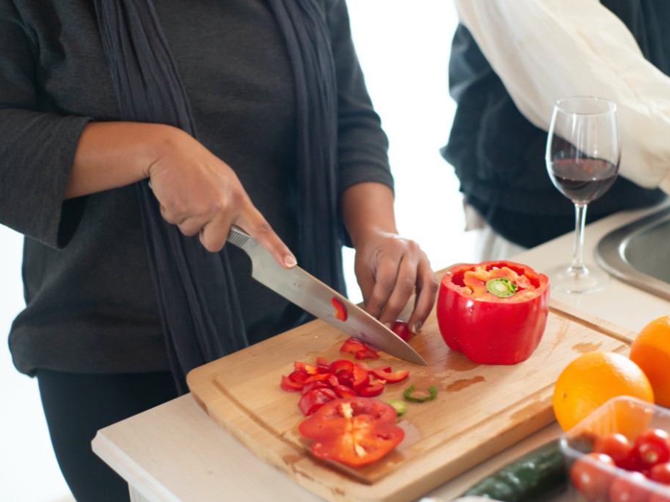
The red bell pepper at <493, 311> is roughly 0.096m across.
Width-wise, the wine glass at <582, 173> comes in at 0.065m.
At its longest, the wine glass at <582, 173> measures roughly 0.189m.
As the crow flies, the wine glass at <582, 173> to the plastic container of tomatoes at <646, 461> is 0.393m.
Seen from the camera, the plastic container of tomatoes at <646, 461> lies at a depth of 0.839m.
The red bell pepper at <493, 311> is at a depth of 1.026m.
